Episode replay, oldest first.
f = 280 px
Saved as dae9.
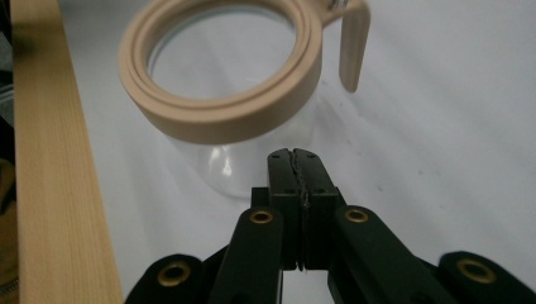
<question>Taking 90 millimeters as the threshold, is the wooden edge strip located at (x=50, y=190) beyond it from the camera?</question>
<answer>yep</answer>
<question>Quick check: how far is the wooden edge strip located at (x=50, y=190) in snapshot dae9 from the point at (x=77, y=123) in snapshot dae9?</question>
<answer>about 54 millimeters</answer>
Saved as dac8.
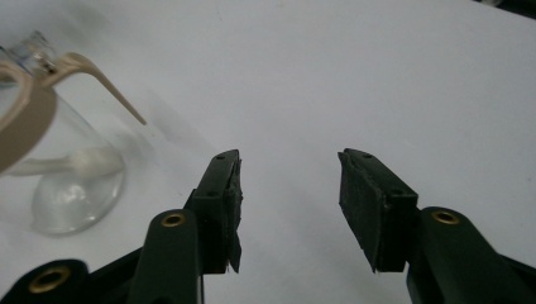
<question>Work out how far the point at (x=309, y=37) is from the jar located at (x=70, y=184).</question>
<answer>about 252 millimeters</answer>
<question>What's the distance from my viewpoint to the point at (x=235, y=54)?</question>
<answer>about 278 millimeters</answer>
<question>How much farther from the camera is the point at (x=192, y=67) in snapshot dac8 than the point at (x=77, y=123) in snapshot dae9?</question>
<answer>58 millimeters</answer>
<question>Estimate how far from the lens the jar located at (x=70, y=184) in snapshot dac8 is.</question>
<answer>about 211 millimeters</answer>
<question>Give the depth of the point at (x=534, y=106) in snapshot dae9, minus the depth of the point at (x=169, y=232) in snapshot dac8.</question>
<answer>112 millimeters</answer>
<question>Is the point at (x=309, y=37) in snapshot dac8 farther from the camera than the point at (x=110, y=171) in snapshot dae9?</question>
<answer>yep</answer>
